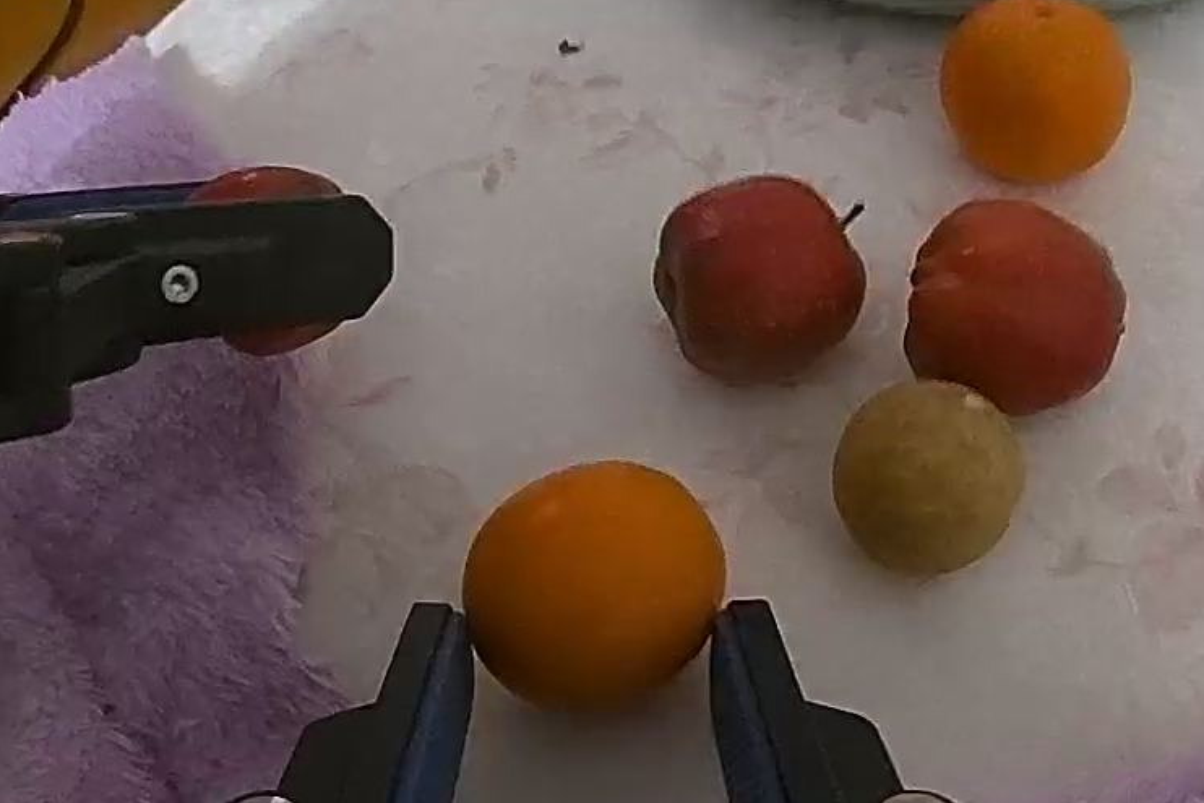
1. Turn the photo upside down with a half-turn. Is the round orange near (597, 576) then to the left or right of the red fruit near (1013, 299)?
right
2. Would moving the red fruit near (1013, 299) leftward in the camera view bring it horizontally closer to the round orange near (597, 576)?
yes
